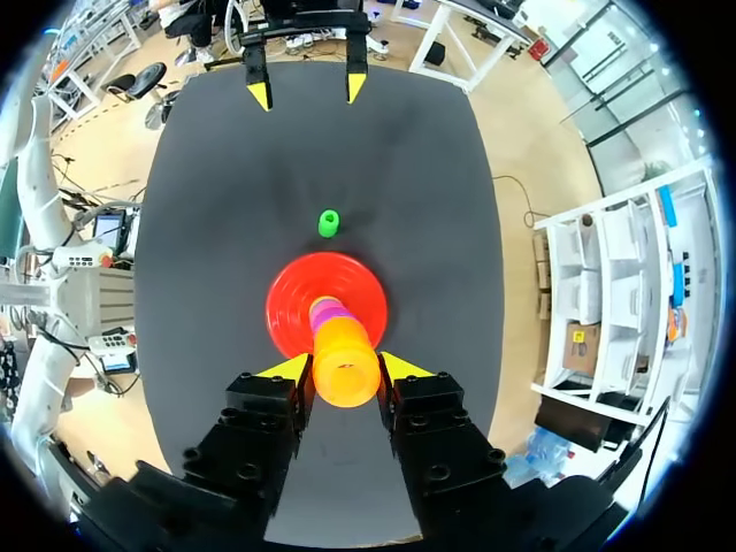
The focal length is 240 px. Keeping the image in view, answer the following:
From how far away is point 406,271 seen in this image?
367mm

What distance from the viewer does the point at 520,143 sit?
54.00 inches

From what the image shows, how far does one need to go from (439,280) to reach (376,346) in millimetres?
145

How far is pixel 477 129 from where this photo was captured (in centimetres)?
42.2

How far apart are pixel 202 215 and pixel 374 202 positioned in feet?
0.915

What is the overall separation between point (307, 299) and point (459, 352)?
264 mm

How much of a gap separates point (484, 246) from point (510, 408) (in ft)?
4.921

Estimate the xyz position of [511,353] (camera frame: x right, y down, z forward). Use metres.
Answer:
(0.970, 0.525, 1.209)

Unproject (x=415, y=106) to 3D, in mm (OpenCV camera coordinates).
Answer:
(126, -332, 406)

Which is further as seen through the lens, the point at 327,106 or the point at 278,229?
the point at 327,106

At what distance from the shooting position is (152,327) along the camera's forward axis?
0.303 meters

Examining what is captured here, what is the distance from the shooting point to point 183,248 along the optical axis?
324mm

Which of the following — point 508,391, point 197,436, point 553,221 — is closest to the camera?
point 197,436

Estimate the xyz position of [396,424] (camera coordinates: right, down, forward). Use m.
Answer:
(0.015, 0.054, 0.071)

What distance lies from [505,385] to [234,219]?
5.390 feet

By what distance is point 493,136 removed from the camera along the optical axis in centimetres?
134.2

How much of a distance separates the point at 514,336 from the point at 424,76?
1438 mm

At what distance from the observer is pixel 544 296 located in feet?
4.002

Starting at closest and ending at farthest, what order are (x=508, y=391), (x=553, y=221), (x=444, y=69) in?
(x=553, y=221) < (x=508, y=391) < (x=444, y=69)

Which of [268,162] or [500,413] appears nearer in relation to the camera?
[268,162]

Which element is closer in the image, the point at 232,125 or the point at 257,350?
the point at 257,350

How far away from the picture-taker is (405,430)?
0.065m

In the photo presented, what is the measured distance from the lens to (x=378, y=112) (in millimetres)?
392
